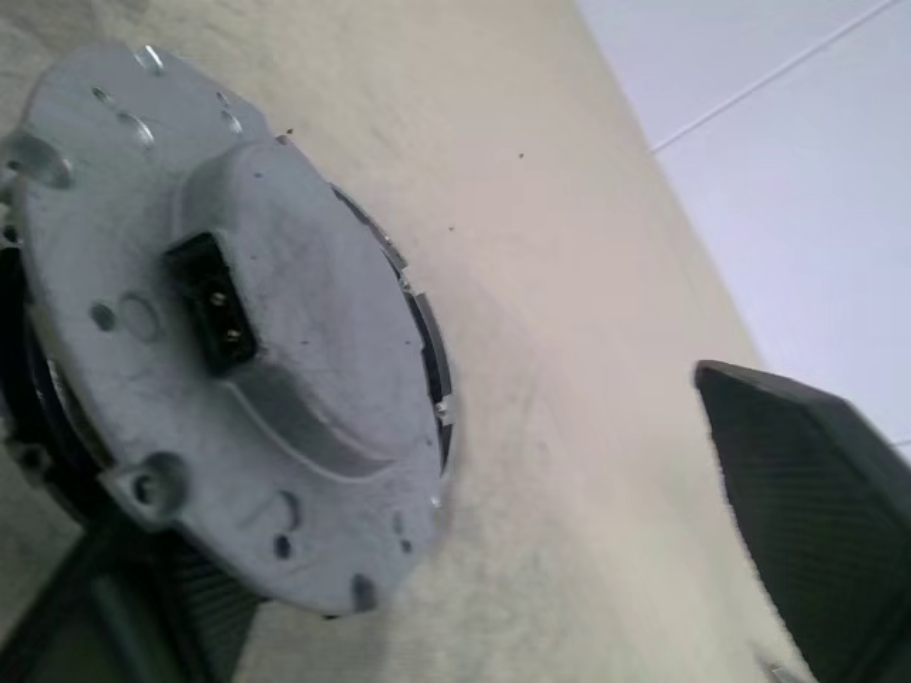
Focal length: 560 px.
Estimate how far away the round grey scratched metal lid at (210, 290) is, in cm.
7.4
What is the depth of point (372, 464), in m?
0.078
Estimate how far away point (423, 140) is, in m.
0.240
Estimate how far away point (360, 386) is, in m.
0.078
